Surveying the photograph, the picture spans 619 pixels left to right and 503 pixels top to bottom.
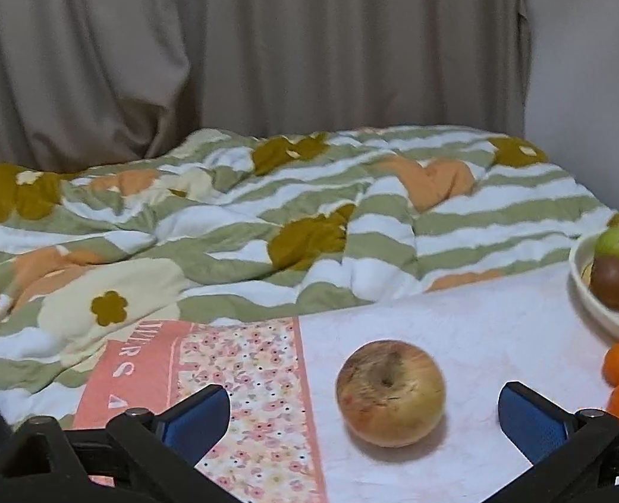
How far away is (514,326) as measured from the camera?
14.27 inches

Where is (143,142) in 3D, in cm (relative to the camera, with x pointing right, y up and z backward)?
(-53.1, 34.6, -131.6)

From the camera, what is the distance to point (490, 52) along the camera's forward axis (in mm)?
1340

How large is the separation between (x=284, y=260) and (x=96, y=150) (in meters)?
0.850

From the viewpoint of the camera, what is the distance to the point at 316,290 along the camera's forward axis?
0.653m

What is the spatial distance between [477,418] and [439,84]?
4.591 feet

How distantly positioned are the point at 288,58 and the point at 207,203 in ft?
2.093

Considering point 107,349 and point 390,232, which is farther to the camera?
point 390,232

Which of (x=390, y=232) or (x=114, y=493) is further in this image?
(x=390, y=232)

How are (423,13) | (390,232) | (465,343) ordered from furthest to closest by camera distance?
(423,13) → (390,232) → (465,343)

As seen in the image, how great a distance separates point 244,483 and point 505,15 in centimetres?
149.2

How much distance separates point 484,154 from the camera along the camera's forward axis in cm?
108.7

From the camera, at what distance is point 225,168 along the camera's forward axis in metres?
1.114

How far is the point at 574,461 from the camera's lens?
2.70 inches

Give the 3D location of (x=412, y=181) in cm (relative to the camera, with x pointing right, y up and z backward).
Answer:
(21.9, 15.3, -93.7)

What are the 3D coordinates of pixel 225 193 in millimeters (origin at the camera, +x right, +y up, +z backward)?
(-203, 141, -1060)

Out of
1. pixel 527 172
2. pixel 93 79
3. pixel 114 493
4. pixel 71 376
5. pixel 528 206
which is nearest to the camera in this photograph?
pixel 114 493

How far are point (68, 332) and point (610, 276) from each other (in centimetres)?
76.3

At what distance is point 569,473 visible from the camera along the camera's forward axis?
0.065 metres

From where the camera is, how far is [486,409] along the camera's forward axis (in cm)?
29.5

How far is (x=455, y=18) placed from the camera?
1290 mm

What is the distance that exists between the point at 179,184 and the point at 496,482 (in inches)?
39.00
